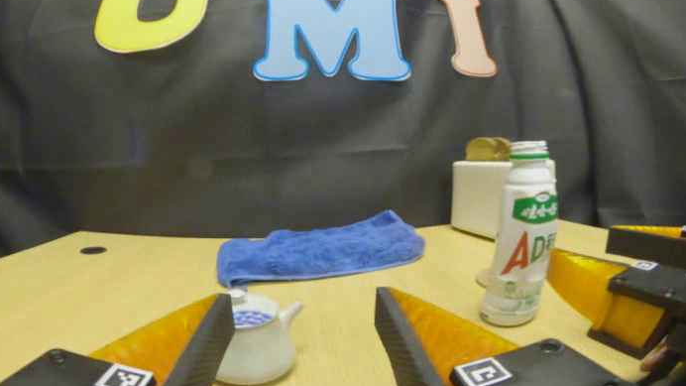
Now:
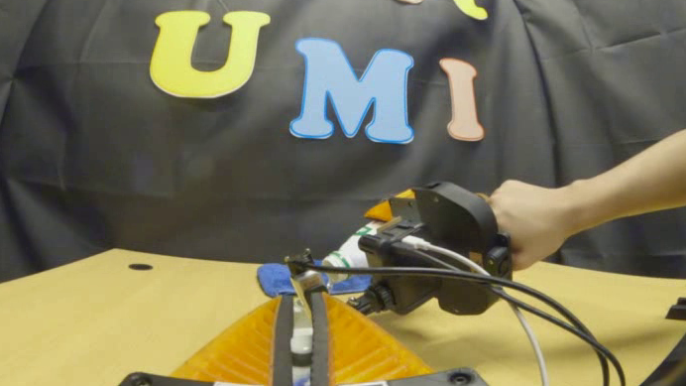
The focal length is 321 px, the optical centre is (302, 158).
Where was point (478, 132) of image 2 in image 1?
[489, 67]
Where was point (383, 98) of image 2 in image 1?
[367, 29]
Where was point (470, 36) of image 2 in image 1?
out of view
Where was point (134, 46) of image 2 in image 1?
[80, 10]
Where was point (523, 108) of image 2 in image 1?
[539, 40]
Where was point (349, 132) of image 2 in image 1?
[328, 70]
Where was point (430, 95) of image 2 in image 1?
[426, 26]
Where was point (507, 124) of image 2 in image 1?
[522, 59]
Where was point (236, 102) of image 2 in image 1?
[191, 51]
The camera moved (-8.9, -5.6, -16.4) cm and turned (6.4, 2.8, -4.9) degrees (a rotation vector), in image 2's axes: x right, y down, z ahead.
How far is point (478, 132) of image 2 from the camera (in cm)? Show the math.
In image 1: (489, 67)
Lens distortion: too large to triangulate
Depth: about 94.3 cm
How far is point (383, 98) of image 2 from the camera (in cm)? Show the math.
In image 1: (367, 29)
Lens distortion: too large to triangulate
Depth: about 89.6 cm
